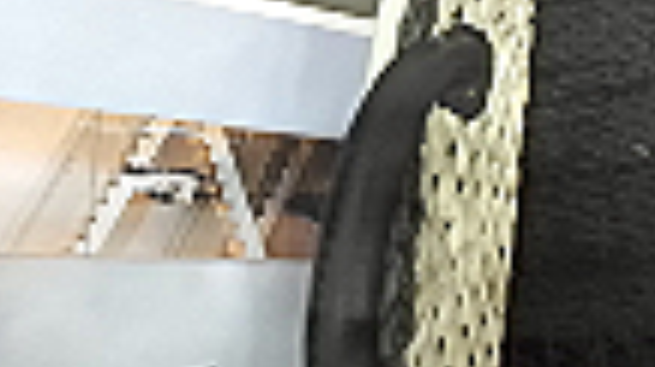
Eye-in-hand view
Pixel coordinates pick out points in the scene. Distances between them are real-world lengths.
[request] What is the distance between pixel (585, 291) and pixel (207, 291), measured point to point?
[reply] About 18.7 cm
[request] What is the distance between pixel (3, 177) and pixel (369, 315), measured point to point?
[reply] About 13.5 cm
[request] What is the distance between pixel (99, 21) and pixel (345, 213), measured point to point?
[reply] About 12.8 cm
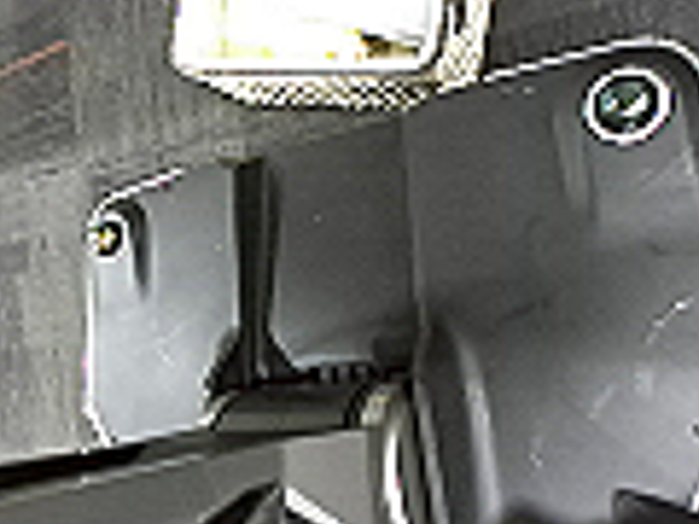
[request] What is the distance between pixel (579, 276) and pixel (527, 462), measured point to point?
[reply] About 14.5 cm
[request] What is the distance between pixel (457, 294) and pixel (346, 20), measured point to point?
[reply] About 37.7 cm
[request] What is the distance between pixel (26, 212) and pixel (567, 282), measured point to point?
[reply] About 112.0 cm
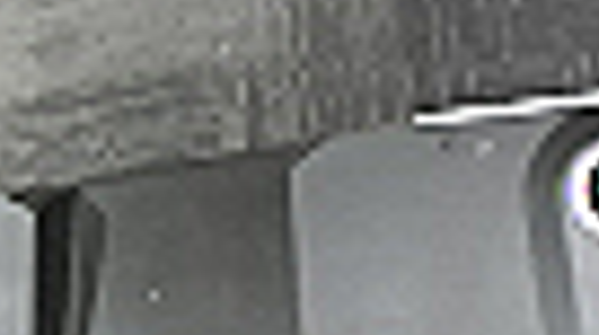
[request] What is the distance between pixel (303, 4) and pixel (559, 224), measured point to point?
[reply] About 42.4 cm
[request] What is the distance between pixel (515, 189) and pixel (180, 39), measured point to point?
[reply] About 47.2 cm
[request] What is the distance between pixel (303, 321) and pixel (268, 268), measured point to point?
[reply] About 6.0 cm
